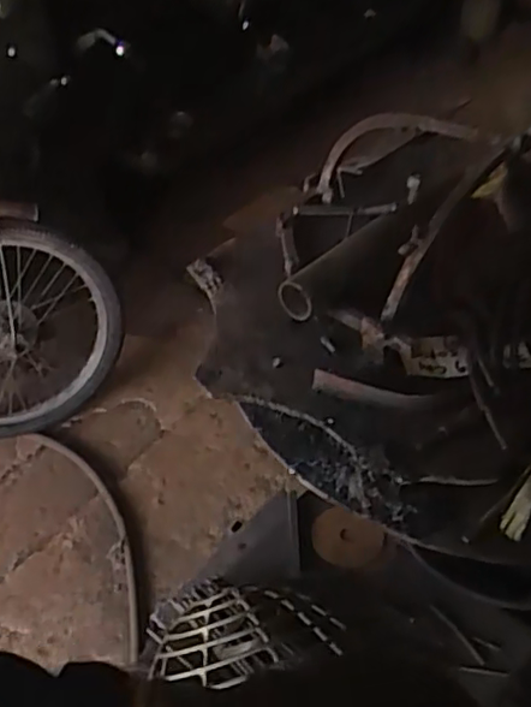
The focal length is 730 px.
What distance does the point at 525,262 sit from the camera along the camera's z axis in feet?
1.69

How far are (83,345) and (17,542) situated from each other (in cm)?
44.0

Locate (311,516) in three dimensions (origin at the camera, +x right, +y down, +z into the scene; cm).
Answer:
(5.3, 18.5, 81.6)

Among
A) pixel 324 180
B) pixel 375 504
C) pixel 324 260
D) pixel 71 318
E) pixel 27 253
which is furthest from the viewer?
pixel 71 318

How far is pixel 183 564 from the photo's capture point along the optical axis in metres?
1.36

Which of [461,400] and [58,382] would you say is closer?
[461,400]

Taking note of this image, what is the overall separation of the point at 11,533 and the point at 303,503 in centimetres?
82.9

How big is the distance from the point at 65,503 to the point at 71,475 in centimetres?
6.8

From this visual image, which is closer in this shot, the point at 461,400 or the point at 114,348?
the point at 461,400

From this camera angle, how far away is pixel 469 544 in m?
0.46

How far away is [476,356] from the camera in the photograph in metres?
0.51

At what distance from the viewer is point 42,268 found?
1.42m

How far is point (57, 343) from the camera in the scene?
1575mm

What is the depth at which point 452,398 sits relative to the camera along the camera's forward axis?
1.651 feet

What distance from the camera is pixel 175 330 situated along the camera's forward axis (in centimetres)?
197.0

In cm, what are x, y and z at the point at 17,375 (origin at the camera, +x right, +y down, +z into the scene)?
(-55.1, 5.0, 159.9)

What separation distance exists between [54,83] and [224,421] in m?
0.78

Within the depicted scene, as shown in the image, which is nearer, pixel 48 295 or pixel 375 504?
pixel 375 504

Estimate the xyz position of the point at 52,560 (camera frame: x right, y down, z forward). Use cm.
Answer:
(-41.7, 40.5, 138.4)

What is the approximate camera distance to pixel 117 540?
54.53 inches

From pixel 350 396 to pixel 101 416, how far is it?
3.966ft

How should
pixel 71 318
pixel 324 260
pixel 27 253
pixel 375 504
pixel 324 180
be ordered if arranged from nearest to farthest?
pixel 375 504 → pixel 324 260 → pixel 324 180 → pixel 27 253 → pixel 71 318

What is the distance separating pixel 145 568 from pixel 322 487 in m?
0.97
